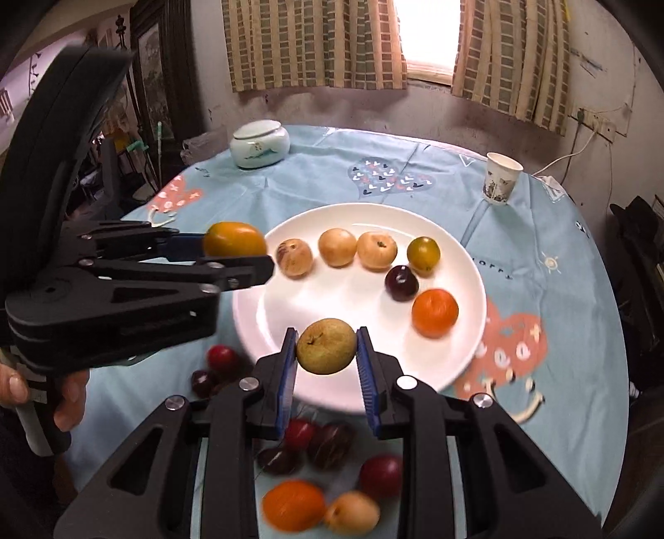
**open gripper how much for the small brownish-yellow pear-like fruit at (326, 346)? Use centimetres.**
About 2.5 centimetres

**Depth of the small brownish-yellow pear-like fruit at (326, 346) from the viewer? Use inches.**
About 4.0 inches

